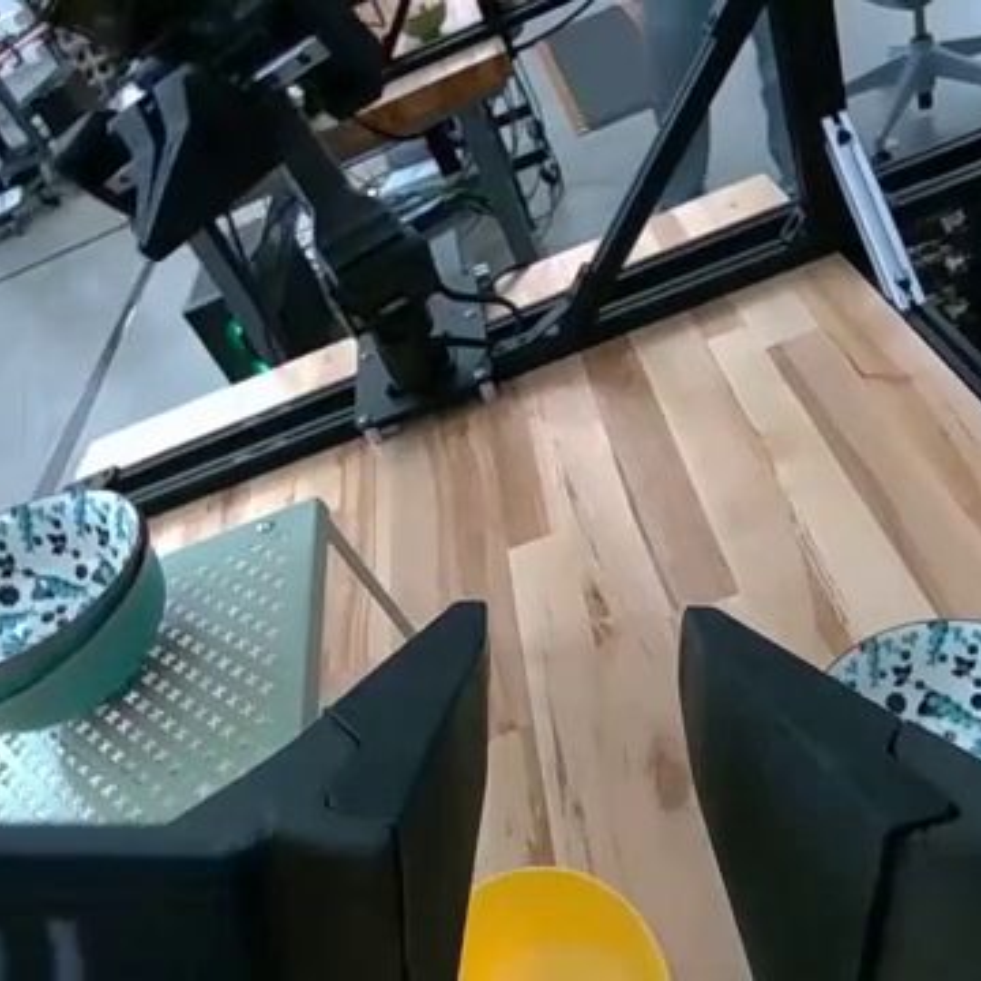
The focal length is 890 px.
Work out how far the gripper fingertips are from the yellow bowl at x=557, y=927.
The fingertips are 341 millimeters from the yellow bowl at x=557, y=927.
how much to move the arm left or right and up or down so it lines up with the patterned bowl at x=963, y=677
194 millimeters to the right and 160 millimeters down.
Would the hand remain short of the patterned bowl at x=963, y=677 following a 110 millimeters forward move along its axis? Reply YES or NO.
YES
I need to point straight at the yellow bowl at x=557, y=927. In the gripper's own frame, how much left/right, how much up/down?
In the end effector's frame, pointing the fingers straight at the yellow bowl at x=557, y=927 calls for a shift of 7 millimeters to the right and 265 millimeters down.
